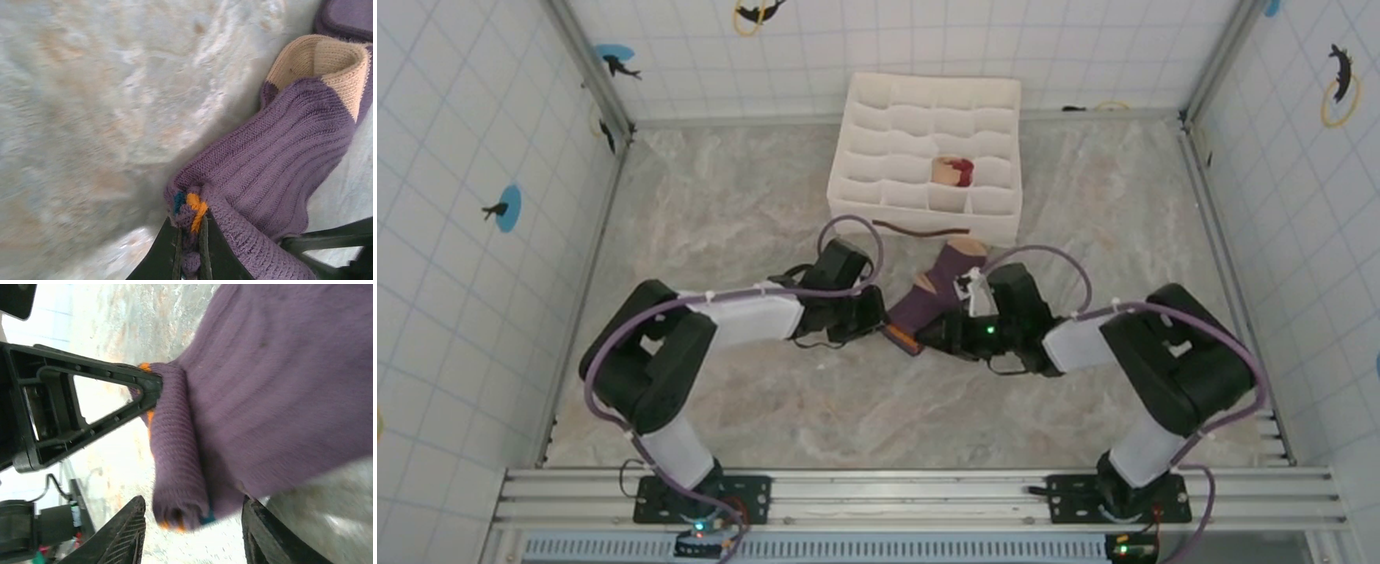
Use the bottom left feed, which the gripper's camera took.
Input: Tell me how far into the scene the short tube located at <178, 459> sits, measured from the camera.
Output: The range from the camera to the short tube located at <178, 459> is 106 mm.
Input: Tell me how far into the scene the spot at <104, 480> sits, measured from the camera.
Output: The range from the camera to the spot at <104, 480> is 304 mm.
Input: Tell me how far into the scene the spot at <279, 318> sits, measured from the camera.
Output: The range from the camera to the spot at <279, 318> is 88 mm.
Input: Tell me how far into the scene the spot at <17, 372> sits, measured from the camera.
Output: The range from the camera to the spot at <17, 372> is 109 mm.
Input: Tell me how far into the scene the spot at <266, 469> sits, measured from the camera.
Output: The range from the camera to the spot at <266, 469> is 94 mm.
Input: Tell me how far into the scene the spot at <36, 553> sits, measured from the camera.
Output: The range from the camera to the spot at <36, 553> is 354 mm.
